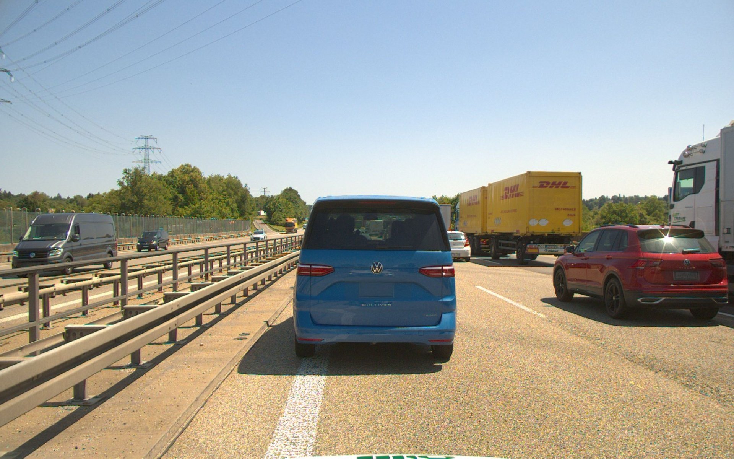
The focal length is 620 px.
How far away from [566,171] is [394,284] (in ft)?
74.6

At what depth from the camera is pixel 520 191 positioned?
2859cm

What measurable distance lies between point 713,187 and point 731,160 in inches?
35.4

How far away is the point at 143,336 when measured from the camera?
5406 mm

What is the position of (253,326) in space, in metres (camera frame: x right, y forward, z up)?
(-1.79, 9.19, -1.42)

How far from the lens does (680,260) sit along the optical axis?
1032 centimetres

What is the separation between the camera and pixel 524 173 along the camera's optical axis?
27912mm

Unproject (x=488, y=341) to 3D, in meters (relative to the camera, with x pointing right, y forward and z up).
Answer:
(1.60, 8.55, -1.53)

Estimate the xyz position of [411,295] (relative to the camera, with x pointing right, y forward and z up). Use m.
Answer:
(0.42, 6.74, -0.73)

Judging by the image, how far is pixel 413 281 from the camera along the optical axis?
22.1 feet

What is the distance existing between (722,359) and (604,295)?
4.01 meters

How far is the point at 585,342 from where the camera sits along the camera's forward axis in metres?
8.56

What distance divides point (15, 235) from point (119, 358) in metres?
45.4

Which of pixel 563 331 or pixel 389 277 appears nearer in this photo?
pixel 389 277

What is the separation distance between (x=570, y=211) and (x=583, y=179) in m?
1.49

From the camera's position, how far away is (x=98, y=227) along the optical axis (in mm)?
28772

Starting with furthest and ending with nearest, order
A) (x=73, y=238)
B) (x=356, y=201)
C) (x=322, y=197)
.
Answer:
(x=73, y=238) > (x=322, y=197) > (x=356, y=201)

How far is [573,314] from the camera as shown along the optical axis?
11447 millimetres

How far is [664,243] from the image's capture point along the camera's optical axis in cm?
1045

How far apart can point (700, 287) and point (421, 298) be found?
239 inches

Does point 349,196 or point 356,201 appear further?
point 349,196

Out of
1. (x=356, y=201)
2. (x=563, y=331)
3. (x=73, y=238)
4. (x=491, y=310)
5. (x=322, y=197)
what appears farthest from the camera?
(x=73, y=238)

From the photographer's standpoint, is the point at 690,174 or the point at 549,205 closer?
the point at 690,174
